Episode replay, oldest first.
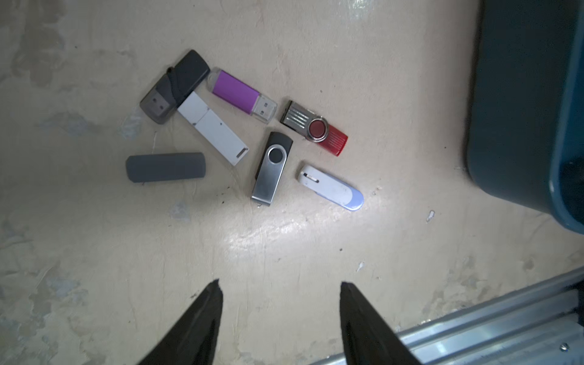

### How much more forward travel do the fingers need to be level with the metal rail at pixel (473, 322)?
7.0 cm

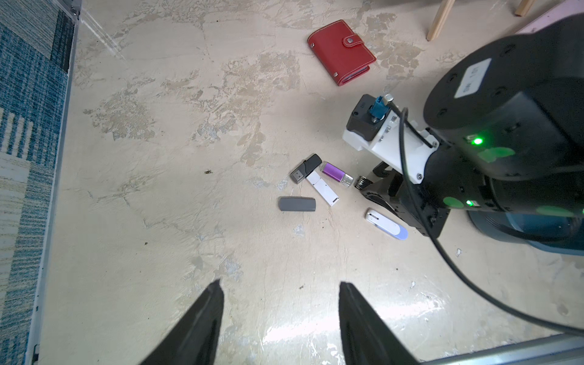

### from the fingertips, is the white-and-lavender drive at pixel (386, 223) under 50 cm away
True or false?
true

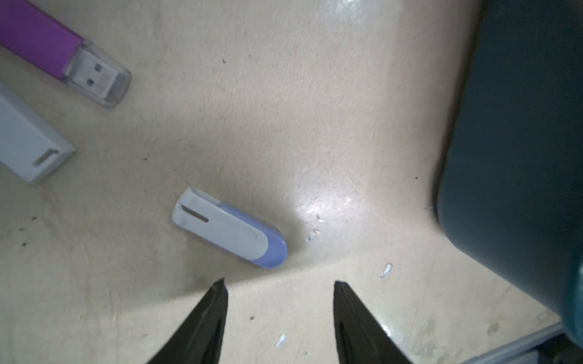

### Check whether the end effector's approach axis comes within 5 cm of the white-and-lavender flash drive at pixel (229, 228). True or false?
true

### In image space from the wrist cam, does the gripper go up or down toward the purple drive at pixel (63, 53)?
up

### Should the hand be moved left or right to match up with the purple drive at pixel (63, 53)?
left

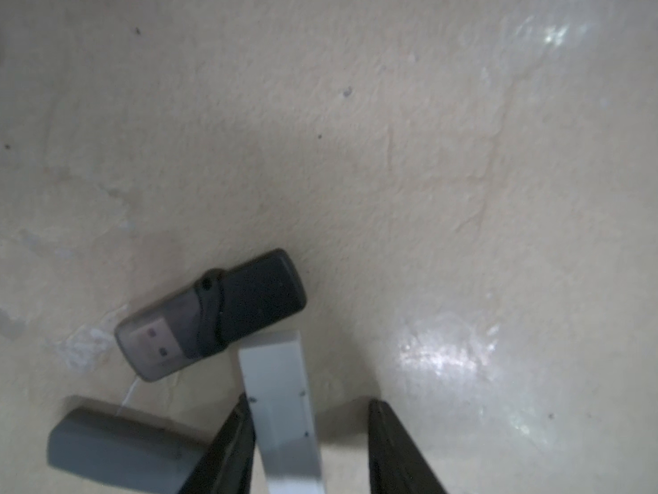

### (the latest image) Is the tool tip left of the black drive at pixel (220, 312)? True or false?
false

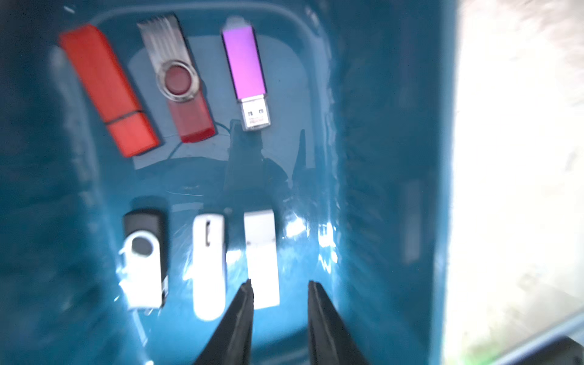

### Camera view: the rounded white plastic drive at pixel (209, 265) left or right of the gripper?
left

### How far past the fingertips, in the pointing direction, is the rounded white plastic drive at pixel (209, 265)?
1.9 cm

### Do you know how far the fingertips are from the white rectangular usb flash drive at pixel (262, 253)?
3.0 cm

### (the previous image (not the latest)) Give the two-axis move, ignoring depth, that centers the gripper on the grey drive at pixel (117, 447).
left 6.0 cm / down 0.2 cm

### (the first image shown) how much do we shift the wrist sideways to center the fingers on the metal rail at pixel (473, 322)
right 20.8 cm

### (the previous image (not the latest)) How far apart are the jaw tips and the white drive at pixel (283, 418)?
1.6 cm

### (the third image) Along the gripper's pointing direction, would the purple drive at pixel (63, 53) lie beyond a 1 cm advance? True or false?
true

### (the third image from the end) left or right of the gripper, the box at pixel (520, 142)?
right

